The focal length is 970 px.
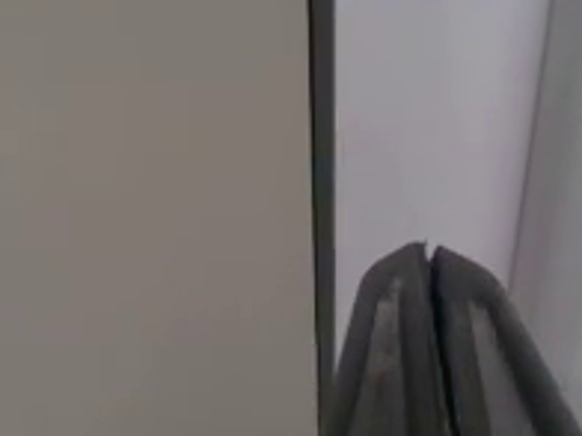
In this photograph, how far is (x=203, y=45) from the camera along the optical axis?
0.436 meters

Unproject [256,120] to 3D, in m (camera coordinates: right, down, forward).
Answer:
(-0.015, -0.044, 0.453)

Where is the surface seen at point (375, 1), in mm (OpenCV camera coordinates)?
(59, -147, 682)

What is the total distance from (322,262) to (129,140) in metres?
0.116

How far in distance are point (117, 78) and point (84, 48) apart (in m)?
0.019

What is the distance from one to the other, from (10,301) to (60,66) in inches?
5.39

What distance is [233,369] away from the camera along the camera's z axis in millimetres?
528

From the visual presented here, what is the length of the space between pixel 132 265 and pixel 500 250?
1.230 feet

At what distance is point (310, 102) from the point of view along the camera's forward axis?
45.0 cm

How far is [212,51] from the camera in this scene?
436 millimetres

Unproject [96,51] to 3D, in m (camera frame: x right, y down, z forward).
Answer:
(-0.084, -0.071, 0.437)

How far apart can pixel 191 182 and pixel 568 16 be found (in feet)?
0.974

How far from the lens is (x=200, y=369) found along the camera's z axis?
529mm

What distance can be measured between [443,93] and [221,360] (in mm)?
293

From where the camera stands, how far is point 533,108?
2.328ft

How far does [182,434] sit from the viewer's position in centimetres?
55.9

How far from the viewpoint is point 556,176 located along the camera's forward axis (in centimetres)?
64.2

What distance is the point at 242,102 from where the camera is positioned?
0.449 meters
